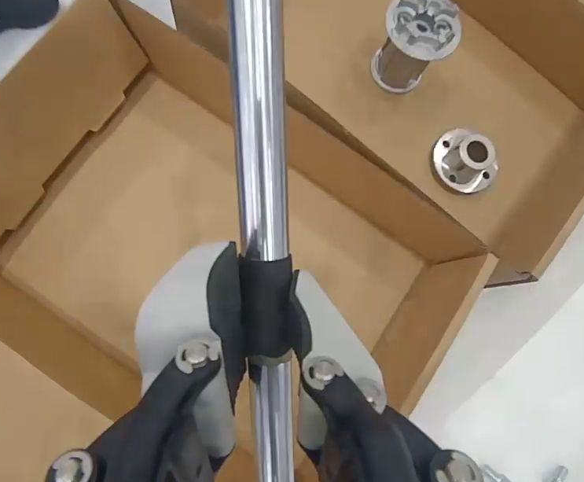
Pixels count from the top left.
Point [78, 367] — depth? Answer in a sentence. Relative to the camera, point [78, 367] sits at a depth of 22.1 centimeters.
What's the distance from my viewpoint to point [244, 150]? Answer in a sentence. The camera is separated from point [244, 150] by 12.0 centimeters.
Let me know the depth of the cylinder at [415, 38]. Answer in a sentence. The camera's distance to the cylinder at [415, 38] comes out to 30.7 centimeters.
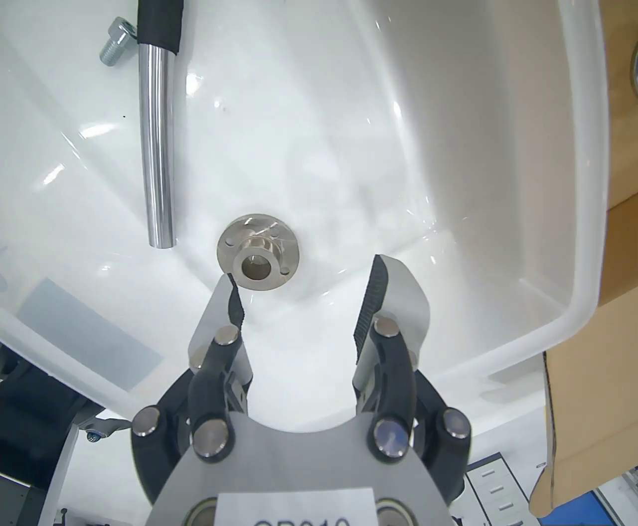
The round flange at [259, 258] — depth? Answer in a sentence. Relative to the camera, the round flange at [259, 258] sits at a depth of 17.1 centimeters.
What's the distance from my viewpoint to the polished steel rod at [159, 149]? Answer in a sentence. The camera is separated from the polished steel rod at [159, 149] by 12.9 centimeters.
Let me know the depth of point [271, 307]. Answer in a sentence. The camera's distance to point [271, 307] comes out to 20.0 centimeters.
